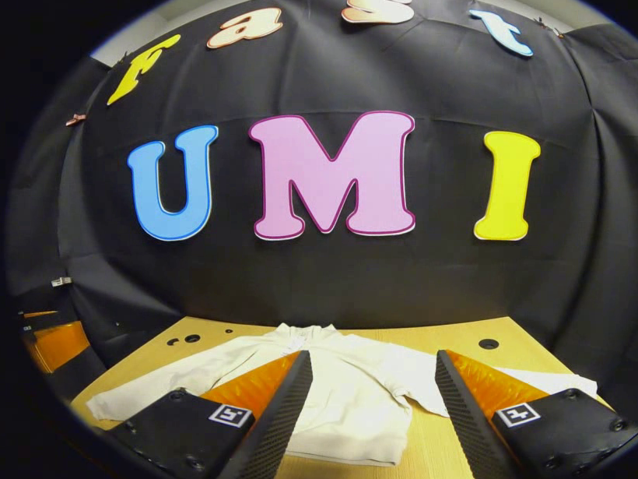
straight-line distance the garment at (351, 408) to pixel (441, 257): 16.3 in
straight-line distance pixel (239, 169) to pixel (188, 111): 10.4 in
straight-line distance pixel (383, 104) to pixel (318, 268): 17.4 in
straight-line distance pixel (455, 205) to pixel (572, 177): 15.7 in
